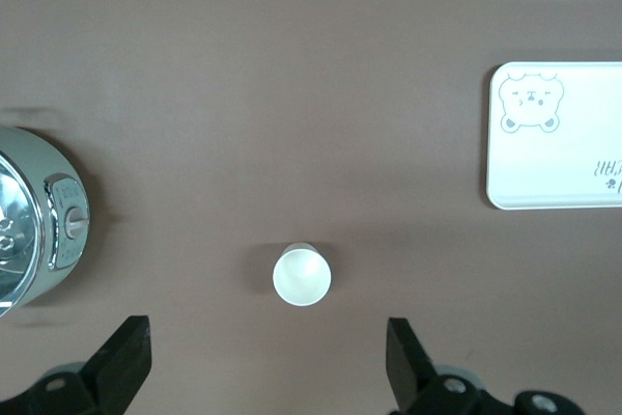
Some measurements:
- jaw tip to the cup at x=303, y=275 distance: 38.3 centimetres.
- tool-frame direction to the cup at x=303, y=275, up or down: Down.
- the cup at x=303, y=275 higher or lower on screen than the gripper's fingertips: Higher.
